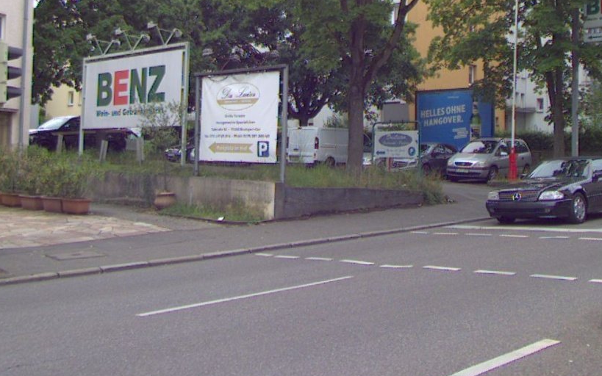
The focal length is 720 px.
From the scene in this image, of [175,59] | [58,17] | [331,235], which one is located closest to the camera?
[331,235]

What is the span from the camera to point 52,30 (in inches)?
930

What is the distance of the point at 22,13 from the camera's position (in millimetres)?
22209

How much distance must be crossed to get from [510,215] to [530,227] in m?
2.99

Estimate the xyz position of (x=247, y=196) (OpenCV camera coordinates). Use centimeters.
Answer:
(-116, 16, 1551)

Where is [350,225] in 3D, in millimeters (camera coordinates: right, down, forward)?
(934, 672, 14161)

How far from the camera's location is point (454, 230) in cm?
1306

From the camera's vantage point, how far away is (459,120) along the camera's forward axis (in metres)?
31.5

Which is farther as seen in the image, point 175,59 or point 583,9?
point 583,9

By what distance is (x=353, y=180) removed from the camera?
17170mm

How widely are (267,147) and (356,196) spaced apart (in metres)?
2.71

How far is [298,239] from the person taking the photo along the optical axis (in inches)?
496

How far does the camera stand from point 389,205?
17.0 m

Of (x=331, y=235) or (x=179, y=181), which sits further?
(x=179, y=181)

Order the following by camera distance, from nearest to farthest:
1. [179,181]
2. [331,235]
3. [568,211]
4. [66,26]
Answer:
[331,235], [568,211], [179,181], [66,26]

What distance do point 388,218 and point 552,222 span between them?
10.3 feet

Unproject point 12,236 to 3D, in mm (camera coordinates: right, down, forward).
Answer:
(-4837, 779, 11989)

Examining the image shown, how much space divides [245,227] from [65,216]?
3.73 metres

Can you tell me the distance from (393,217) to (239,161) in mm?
3932

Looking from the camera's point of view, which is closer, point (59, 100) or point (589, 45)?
point (589, 45)

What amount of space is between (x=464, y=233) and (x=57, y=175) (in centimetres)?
886

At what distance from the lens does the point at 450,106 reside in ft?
104

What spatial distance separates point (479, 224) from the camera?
14.1m
